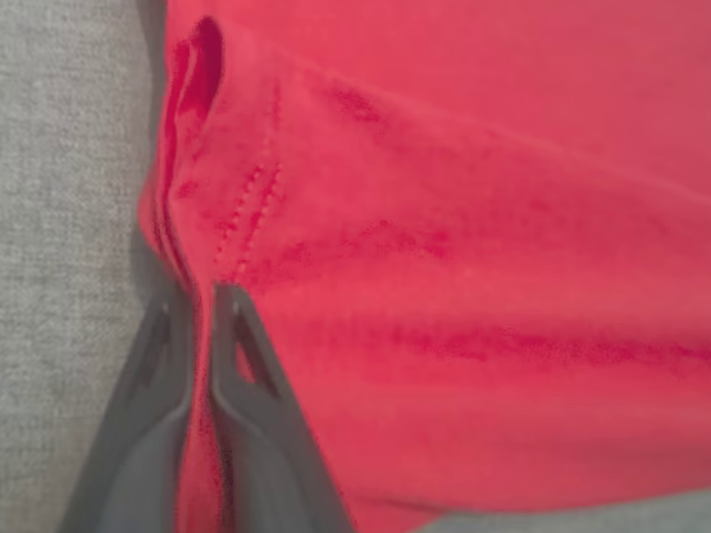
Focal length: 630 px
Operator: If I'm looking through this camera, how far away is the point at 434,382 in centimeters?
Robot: 13.2 cm
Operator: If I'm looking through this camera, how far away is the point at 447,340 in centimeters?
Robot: 13.6 cm
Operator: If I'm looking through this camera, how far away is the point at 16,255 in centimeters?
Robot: 10.5 cm
